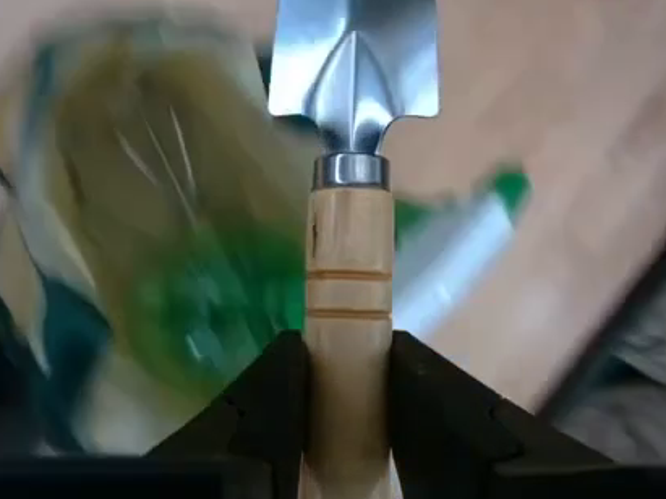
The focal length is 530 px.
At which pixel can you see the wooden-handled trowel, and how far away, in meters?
(349,63), 0.103 meters

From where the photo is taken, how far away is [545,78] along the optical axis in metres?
0.375

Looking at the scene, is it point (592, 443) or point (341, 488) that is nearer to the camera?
point (341, 488)

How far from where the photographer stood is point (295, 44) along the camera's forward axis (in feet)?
0.343

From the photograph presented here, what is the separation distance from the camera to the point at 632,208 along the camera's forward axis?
0.419 metres

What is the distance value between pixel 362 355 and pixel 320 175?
0.115 ft

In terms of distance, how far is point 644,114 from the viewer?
0.407m

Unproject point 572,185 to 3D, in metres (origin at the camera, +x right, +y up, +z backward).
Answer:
(0.174, 0.047, -0.398)

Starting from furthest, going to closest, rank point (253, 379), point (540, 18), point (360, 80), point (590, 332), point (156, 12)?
point (590, 332) → point (540, 18) → point (156, 12) → point (360, 80) → point (253, 379)

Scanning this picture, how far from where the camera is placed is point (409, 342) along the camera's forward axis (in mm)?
98

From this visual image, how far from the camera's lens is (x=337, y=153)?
0.333 ft

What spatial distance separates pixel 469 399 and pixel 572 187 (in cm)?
36.5

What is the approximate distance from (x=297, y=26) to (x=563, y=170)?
337 millimetres

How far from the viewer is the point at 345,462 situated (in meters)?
0.093

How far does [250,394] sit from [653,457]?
1.633 ft

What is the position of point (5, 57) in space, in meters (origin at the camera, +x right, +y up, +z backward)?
(-0.176, 0.103, -0.269)

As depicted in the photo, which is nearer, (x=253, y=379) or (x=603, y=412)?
(x=253, y=379)

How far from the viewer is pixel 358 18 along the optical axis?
10.4cm
